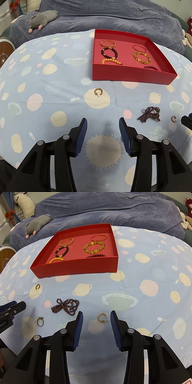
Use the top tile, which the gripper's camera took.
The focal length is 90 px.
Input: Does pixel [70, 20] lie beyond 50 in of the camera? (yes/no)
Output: no
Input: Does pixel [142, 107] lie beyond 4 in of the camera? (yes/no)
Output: yes
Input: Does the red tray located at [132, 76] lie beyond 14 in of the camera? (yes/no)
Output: no
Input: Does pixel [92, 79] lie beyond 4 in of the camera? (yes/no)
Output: yes
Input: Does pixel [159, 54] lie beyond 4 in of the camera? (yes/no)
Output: yes
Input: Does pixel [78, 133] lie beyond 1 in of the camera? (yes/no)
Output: yes
